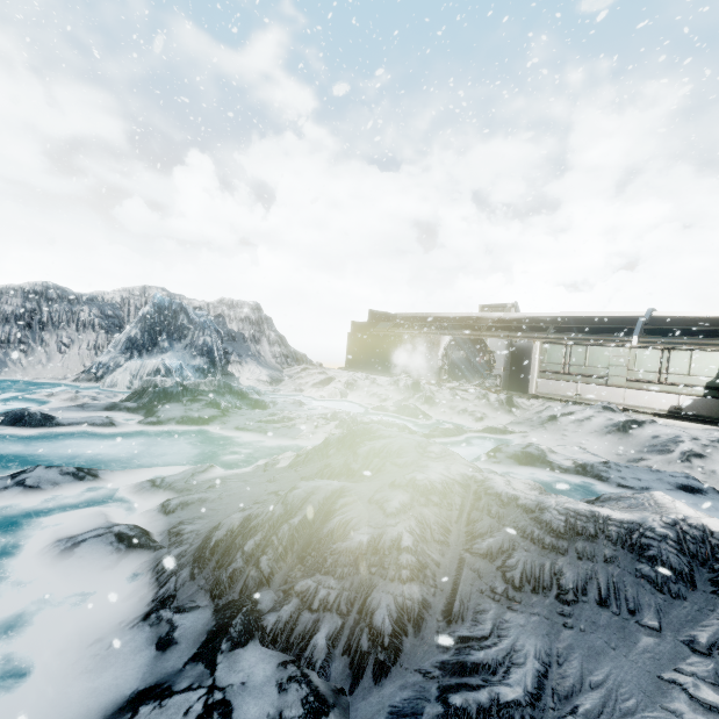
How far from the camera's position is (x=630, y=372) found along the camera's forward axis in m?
15.9

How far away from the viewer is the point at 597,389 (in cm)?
1673

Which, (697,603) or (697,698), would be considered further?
(697,603)

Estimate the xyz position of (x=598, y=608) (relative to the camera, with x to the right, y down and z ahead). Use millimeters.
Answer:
(1908, 1991, 2945)

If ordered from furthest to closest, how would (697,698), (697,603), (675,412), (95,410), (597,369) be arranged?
(597,369)
(675,412)
(95,410)
(697,603)
(697,698)

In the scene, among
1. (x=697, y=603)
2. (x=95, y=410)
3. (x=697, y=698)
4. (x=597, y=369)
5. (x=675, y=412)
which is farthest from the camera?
(x=597, y=369)

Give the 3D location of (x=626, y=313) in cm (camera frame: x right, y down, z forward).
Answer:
(1336, -228, 1867)

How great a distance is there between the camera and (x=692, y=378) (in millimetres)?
14466

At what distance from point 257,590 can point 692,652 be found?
351cm

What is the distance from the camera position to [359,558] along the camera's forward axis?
3510mm

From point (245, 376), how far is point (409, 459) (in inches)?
751

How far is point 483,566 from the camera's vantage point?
3.49m

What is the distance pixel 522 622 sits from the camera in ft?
9.63

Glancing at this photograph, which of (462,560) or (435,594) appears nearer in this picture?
(435,594)

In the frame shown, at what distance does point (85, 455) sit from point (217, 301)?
21311 millimetres

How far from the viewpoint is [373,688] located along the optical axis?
2726 millimetres

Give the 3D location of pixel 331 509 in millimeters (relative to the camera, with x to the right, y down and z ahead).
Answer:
(-329, 1764, 4328)

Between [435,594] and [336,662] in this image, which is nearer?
[336,662]

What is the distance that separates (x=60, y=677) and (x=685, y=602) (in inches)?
204

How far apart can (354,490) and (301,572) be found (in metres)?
1.16

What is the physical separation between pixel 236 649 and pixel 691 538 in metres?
3.99

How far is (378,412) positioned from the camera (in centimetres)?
1650

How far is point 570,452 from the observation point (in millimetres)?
11610
